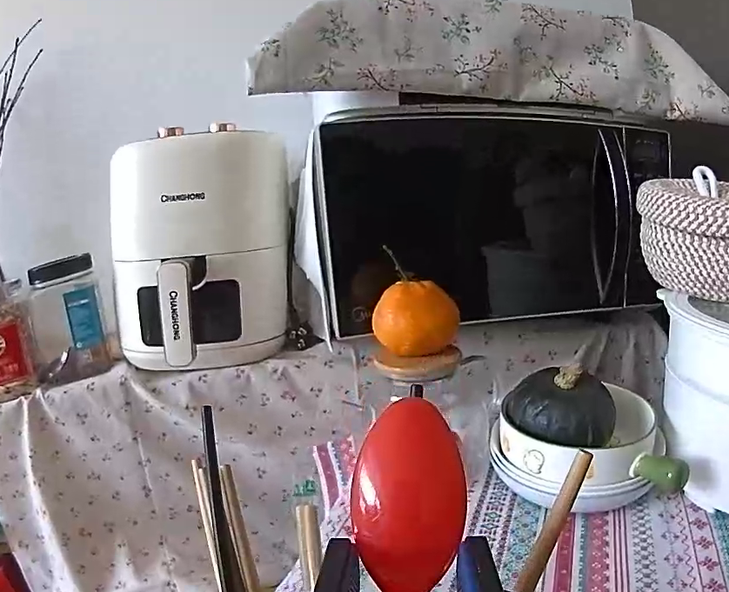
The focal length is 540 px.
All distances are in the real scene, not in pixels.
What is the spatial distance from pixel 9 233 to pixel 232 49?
47.4 centimetres

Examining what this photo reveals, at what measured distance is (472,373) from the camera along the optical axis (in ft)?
1.693

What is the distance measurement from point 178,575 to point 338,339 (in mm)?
353

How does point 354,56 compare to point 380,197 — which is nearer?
point 354,56

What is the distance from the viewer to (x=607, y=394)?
1.450 feet

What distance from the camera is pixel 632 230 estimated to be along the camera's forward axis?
1.993 feet

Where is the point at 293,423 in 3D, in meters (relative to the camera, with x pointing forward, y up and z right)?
(0.638, -0.154, -0.088)

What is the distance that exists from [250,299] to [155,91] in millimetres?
430

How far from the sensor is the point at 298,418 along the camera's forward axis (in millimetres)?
639

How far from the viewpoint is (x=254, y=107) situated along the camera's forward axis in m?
0.815

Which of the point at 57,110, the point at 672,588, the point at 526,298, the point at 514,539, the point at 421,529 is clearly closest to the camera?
the point at 421,529

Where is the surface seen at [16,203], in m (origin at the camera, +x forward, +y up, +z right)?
(0.772, 0.191, -0.588)

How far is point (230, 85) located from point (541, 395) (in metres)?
0.674

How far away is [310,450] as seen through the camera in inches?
25.32

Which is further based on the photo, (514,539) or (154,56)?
(154,56)

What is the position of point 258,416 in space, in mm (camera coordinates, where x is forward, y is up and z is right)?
(632, -143, -130)

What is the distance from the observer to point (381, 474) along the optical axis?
12.0cm

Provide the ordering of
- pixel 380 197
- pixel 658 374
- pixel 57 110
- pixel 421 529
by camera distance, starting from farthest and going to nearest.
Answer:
pixel 57 110 > pixel 658 374 > pixel 380 197 > pixel 421 529

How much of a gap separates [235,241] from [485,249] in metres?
0.287

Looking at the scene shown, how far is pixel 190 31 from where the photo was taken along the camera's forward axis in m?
0.779

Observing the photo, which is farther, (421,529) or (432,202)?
(432,202)

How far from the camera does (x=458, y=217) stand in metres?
0.588

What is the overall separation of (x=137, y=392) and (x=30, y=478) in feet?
0.639
